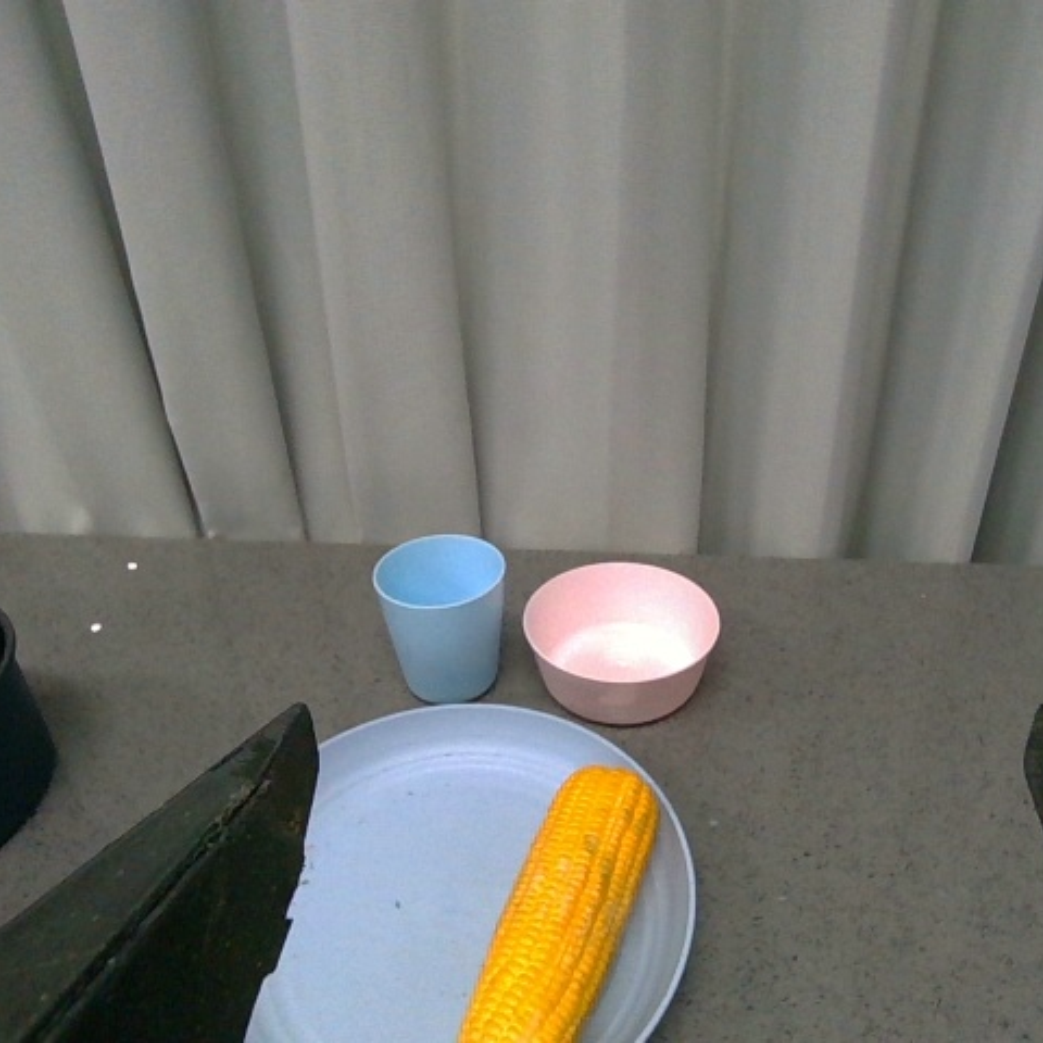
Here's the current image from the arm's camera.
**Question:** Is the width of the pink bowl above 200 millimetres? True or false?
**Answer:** False

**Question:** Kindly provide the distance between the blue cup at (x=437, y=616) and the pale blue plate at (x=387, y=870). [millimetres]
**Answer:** 135

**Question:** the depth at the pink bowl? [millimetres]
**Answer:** 581

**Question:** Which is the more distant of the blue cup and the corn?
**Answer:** blue cup

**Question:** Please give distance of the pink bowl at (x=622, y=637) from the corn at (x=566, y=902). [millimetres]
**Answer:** 244

